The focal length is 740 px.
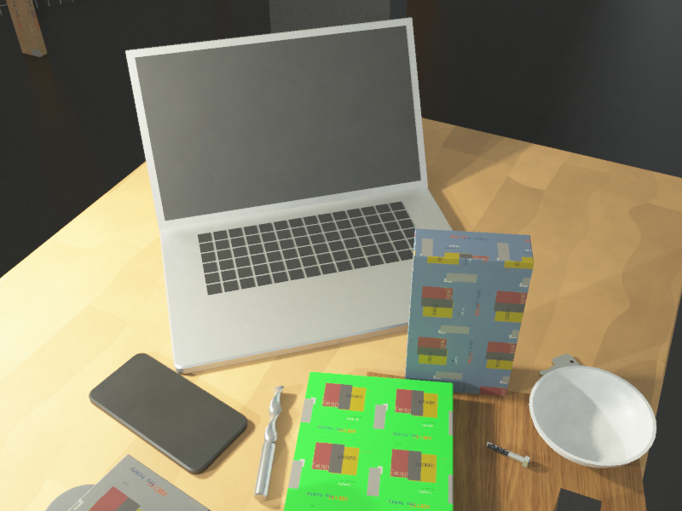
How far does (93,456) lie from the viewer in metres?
0.68

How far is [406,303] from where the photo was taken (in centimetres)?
81.5

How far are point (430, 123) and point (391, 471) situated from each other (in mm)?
634

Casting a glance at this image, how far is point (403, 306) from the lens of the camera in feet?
2.66

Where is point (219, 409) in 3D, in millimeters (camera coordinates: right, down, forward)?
(-117, 149, 712)

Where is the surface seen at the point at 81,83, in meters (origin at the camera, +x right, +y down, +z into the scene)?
(-0.935, -0.619, 2.657)

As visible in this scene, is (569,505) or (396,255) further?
(396,255)

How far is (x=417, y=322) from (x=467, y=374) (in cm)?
8.5

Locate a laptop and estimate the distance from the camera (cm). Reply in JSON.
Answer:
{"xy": [285, 187], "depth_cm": 94.2}

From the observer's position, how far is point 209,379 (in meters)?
0.75

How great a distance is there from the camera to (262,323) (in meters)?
0.79

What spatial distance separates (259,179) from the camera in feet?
3.06

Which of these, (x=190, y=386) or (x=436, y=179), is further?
(x=436, y=179)

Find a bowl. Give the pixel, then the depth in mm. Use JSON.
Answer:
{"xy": [592, 416], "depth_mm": 706}

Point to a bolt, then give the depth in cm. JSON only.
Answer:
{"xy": [510, 454], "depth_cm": 67.1}

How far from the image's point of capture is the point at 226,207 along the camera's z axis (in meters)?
0.93

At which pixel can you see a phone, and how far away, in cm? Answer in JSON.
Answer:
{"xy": [169, 412], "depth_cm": 71.0}

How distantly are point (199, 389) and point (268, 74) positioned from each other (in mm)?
400

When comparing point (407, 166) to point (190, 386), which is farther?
point (407, 166)

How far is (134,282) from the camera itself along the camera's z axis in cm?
86.4

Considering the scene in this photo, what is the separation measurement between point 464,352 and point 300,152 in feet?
1.21
